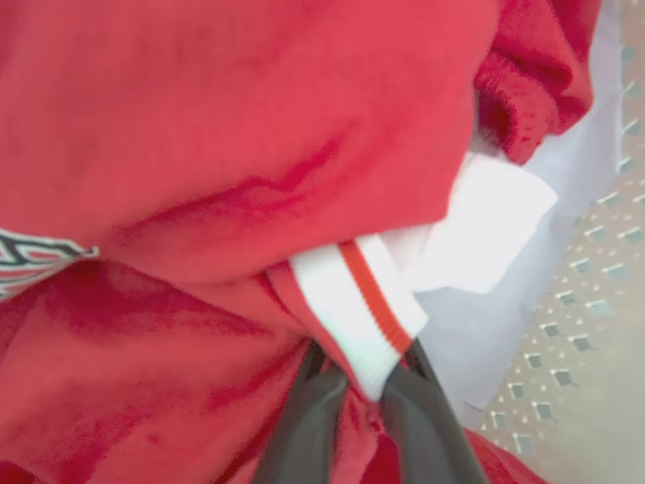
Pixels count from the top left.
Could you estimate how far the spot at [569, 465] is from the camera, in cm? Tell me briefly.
The distance between the lens and the spot at [569, 465] is 10.1 cm.

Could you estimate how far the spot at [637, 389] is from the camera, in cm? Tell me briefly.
The distance between the lens and the spot at [637, 389] is 9.4 cm.

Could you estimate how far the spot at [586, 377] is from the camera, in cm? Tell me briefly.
The distance between the lens and the spot at [586, 377] is 11.1 cm.

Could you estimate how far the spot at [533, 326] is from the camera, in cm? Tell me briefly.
The distance between the lens and the spot at [533, 326] is 14.3 cm.

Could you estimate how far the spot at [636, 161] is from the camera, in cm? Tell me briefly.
The distance between the lens and the spot at [636, 161] is 12.2 cm.

